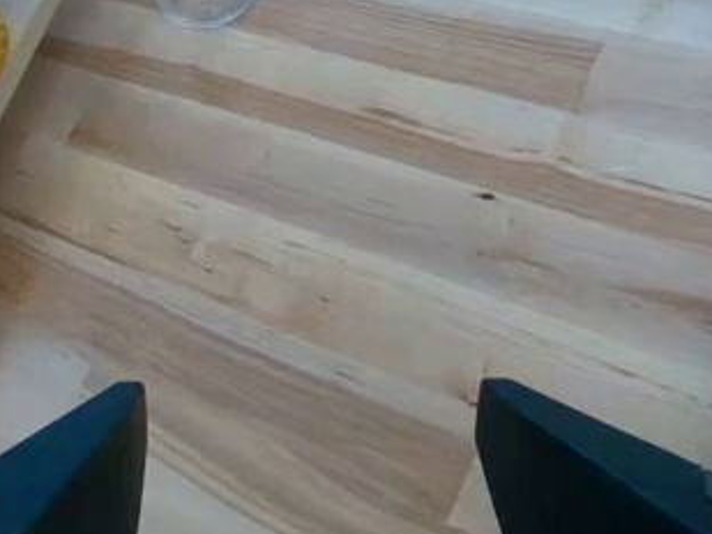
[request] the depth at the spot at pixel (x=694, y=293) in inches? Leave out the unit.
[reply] 12.1
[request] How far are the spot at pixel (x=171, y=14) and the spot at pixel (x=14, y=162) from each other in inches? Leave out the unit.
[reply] 4.5
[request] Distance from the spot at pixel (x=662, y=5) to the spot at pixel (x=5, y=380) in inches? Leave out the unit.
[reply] 13.6
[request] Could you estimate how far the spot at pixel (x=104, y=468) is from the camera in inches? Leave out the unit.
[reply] 3.0
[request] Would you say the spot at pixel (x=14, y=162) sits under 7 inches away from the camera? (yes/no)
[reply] no
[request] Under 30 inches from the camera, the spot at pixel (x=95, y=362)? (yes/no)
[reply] yes
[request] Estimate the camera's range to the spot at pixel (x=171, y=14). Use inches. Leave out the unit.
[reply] 15.1
